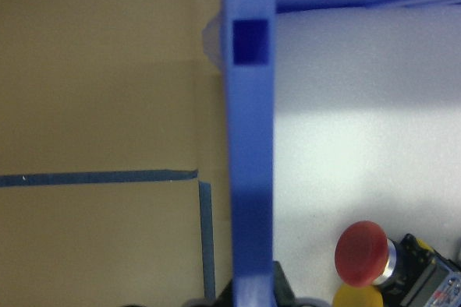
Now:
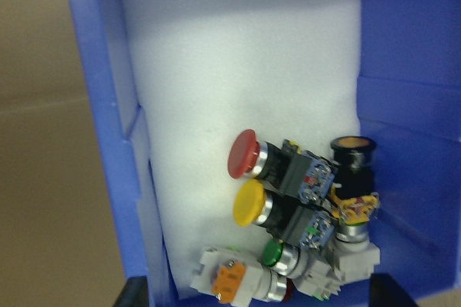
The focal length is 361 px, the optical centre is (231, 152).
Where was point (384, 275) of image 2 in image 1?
on the gripper
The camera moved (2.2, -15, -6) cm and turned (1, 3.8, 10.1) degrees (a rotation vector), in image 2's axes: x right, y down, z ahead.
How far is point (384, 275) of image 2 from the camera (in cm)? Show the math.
In image 1: it moves with the camera, so can't triangulate
Depth by eye ≈ 14.0 cm
